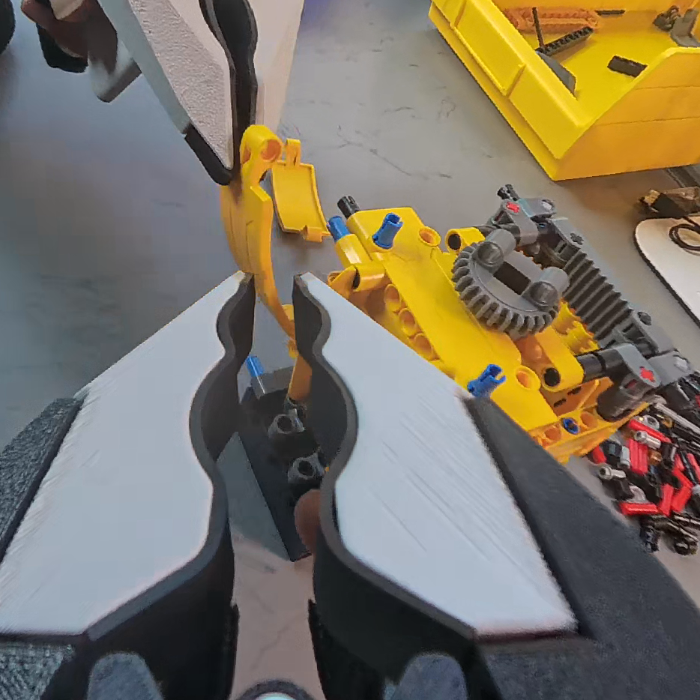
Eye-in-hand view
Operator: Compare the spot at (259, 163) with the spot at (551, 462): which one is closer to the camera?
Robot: The spot at (551, 462)
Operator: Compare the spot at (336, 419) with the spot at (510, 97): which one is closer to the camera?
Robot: The spot at (336, 419)
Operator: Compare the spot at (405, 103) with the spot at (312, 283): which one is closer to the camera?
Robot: The spot at (312, 283)
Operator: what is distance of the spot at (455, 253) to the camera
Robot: 0.171m
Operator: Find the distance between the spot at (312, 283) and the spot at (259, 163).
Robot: 0.038m
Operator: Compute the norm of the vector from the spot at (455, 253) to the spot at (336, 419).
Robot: 0.086m
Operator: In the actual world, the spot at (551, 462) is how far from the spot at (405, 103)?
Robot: 0.369m
